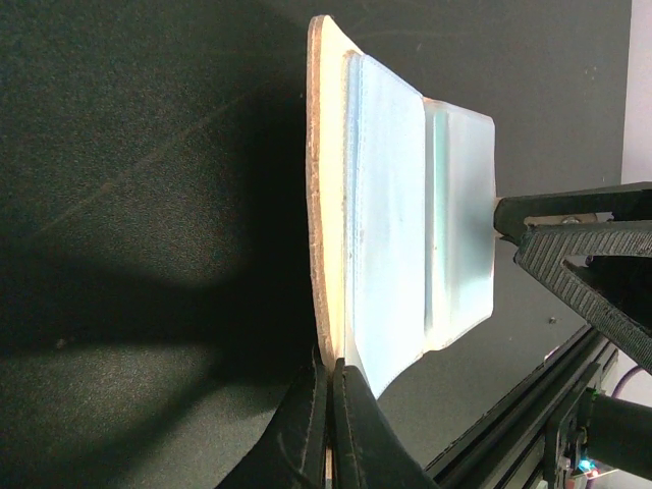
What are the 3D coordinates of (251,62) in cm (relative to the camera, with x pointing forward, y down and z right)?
(10.0, -4.7, -1.9)

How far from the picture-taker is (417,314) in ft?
0.45

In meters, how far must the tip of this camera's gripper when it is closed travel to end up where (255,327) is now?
0.03

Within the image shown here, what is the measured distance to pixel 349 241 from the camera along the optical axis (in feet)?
0.32

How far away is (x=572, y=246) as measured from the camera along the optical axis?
0.14 m

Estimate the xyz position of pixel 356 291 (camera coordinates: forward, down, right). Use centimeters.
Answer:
(10.0, 1.1, 0.7)

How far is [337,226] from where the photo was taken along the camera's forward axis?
0.09 metres

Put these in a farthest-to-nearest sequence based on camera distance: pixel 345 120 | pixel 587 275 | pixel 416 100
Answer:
pixel 587 275 > pixel 416 100 > pixel 345 120

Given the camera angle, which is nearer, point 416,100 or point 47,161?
point 47,161

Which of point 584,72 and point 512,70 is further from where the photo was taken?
point 584,72

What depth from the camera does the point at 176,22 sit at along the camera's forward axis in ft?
0.28

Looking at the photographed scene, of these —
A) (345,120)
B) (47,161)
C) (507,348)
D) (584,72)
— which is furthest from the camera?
(584,72)

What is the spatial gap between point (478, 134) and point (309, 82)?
4.44 inches

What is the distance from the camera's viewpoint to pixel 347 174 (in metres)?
0.09

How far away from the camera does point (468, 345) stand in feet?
0.68

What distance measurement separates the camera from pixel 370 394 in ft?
0.25

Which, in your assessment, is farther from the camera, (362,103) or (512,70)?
(512,70)

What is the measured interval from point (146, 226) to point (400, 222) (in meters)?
0.07

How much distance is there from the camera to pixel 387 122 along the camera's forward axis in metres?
0.11

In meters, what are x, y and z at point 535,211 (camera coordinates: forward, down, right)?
(0.193, -0.018, 0.101)

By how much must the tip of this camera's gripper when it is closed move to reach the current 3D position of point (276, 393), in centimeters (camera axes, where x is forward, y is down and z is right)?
(1.8, 0.8, -1.5)

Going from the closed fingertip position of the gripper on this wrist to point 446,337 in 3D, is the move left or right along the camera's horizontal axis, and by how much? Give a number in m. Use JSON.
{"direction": "right", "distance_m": 0.047}

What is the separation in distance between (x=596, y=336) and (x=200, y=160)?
0.55 metres

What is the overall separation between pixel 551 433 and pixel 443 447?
0.624ft

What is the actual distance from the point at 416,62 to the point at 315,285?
0.368ft

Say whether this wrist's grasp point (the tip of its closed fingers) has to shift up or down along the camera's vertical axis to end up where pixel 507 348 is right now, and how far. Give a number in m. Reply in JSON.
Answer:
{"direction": "down", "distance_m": 0.031}

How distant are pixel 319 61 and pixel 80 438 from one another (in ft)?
0.29
